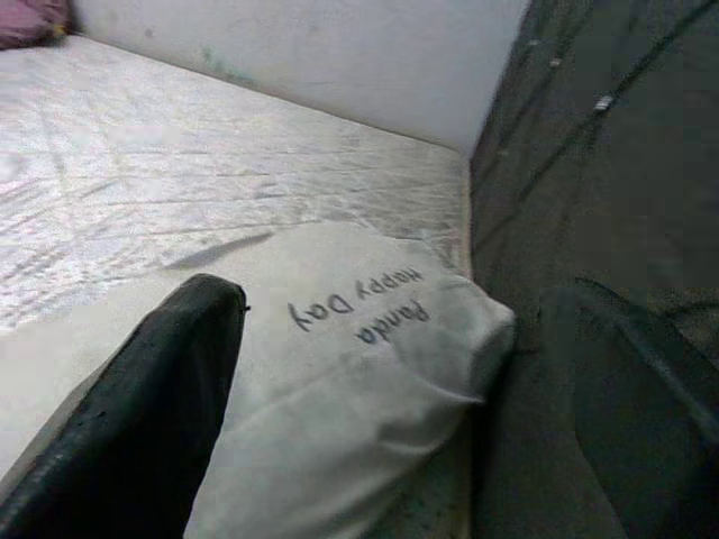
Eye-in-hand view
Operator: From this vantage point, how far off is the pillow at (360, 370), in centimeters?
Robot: It's 35.6 centimeters away.
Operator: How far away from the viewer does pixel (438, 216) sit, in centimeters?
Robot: Somewhere near 95.2 centimeters.
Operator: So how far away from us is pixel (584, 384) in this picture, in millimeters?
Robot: Depth: 87 millimeters.
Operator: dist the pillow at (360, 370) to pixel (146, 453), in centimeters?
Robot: It comes to 30.1 centimeters.
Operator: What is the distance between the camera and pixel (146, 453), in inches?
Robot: Looks like 2.4 inches.
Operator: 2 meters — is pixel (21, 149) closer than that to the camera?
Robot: Yes
